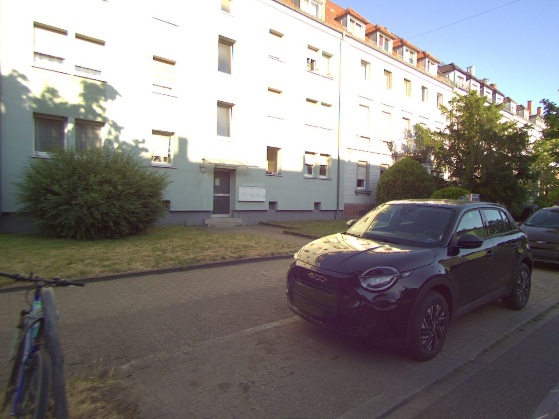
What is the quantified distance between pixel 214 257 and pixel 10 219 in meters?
7.84

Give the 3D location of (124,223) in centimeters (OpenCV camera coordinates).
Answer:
(-432, 38, 990)

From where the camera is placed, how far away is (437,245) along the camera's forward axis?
12.3 ft

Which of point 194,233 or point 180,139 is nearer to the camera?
point 194,233

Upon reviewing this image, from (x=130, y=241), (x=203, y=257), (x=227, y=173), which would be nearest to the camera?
(x=203, y=257)

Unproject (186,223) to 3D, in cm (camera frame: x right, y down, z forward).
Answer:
(-382, 55, 1452)

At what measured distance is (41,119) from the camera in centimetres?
1183

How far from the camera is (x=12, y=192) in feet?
35.9

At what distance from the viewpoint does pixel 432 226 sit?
16.9 ft

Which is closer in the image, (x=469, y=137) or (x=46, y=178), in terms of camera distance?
(x=46, y=178)

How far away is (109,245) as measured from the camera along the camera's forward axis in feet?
27.7

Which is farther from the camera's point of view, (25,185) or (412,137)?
(412,137)

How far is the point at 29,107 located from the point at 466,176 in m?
21.2

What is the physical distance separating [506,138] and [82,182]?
1933 centimetres

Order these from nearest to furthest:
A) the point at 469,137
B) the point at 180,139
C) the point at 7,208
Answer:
the point at 7,208 < the point at 180,139 < the point at 469,137

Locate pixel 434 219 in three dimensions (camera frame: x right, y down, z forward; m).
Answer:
(2.71, 0.17, 5.96)

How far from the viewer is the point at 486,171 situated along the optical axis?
18800 millimetres

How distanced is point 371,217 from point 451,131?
2081 centimetres

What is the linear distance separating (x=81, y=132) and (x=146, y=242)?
596 cm

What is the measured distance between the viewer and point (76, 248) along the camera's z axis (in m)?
8.00

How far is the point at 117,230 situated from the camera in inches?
397

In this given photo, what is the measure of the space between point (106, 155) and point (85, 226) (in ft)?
8.40

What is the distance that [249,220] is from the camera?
16.6 meters
